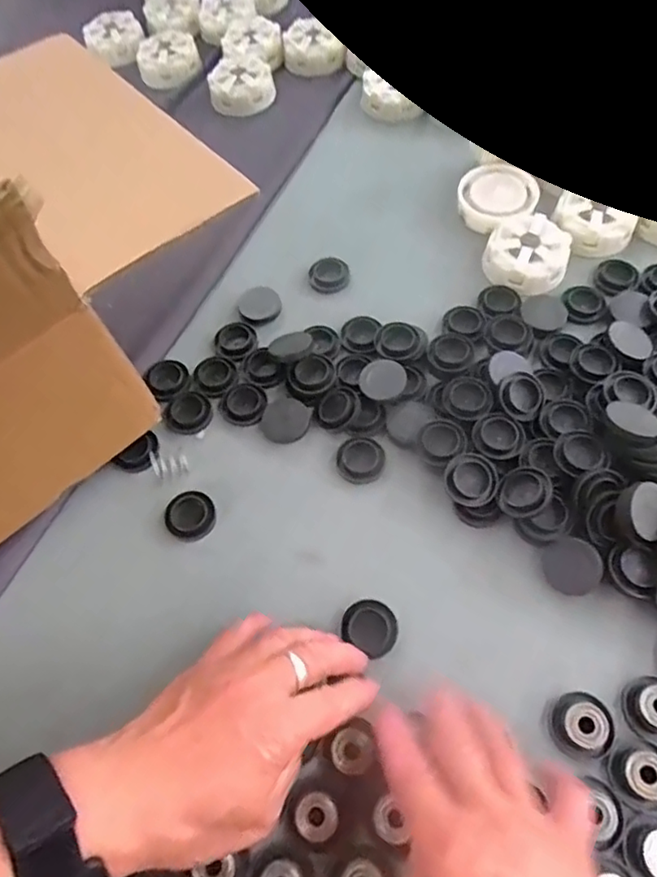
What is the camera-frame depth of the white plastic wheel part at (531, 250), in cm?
45.9
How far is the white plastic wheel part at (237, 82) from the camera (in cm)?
58.3
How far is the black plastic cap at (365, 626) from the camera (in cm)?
34.6
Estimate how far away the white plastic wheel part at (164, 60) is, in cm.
60.3
